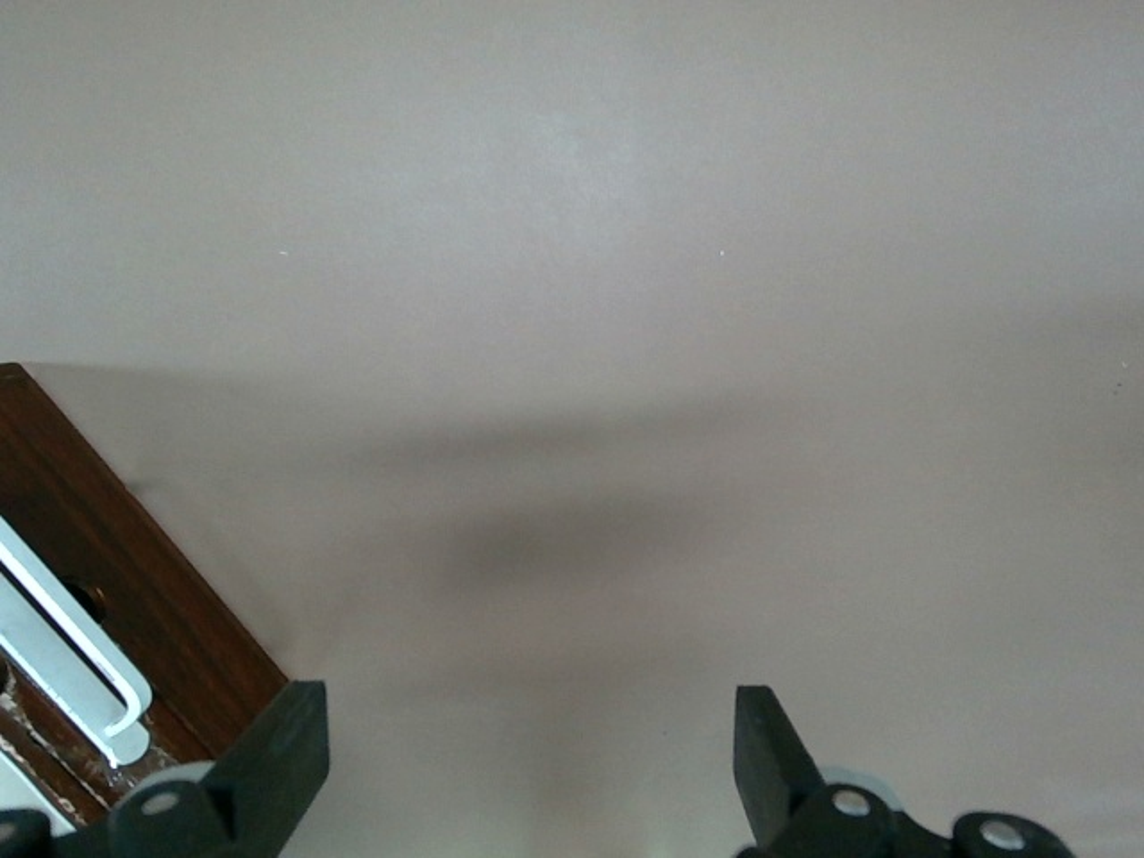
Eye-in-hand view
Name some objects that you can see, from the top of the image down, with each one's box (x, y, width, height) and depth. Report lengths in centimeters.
dark brown wooden box: [0, 363, 286, 461]; 52.3 cm
white metal bracket: [0, 517, 152, 250]; 40.6 cm

